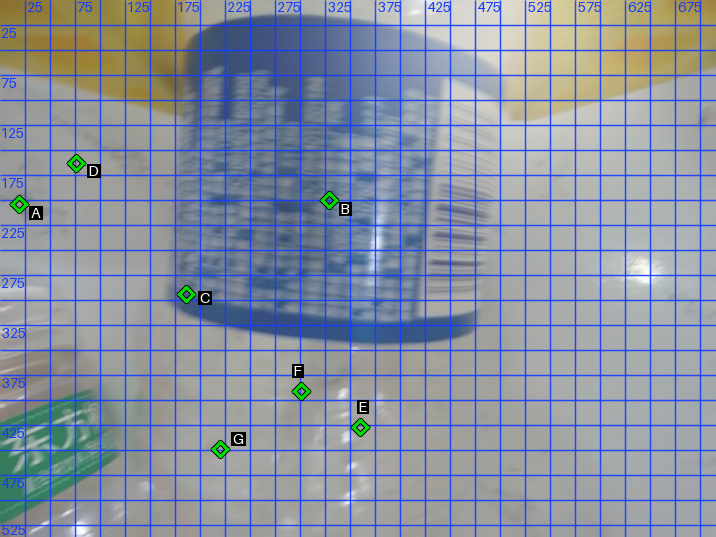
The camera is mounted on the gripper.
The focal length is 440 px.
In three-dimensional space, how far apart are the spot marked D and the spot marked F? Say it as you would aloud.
Eighty-eight millimetres.
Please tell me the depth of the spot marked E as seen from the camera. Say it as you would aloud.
One hundred nineteen millimetres.
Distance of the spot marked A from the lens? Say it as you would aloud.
One hundred twenty-two millimetres.
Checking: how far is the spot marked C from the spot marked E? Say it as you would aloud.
Seventy-one millimetres.
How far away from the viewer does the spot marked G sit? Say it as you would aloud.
One hundred twenty-three millimetres.
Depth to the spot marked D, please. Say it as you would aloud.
One hundred twenty millimetres.
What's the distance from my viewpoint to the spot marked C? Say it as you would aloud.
Sixty-six millimetres.
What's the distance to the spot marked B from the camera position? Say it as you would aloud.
Fifty-nine millimetres.
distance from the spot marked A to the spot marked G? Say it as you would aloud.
Eighty-nine millimetres.
